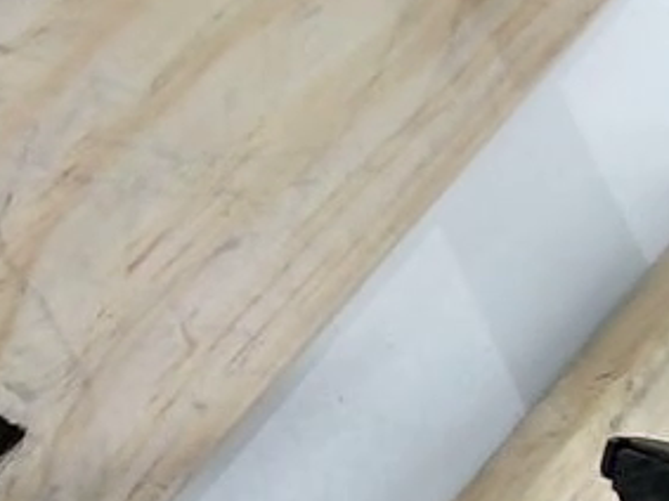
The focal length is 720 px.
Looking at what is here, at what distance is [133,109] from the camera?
0.107 metres

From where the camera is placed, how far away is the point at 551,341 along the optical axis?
14.6cm

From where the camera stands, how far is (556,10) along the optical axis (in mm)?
153

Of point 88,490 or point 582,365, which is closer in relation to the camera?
point 88,490

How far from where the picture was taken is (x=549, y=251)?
15.3cm

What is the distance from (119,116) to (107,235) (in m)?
0.017

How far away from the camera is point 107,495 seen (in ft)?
0.313

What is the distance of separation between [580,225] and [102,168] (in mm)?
99

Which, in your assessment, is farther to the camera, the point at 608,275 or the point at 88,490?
the point at 608,275

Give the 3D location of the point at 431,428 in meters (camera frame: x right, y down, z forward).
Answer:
(0.018, 0.033, 0.130)

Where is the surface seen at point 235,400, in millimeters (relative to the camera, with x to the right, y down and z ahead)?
(-15, 23, 108)

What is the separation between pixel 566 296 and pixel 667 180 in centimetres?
3.9

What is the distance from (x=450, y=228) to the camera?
14.6 centimetres

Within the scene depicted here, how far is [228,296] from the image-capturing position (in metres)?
0.112

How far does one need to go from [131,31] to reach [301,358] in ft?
0.185

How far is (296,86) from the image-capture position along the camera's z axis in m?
0.125

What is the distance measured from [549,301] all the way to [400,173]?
0.043m

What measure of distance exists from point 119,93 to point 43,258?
2.6 centimetres

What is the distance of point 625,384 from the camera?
0.420 feet

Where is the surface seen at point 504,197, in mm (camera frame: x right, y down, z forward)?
(34, -10, 153)

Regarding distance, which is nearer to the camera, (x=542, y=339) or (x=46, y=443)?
(x=46, y=443)
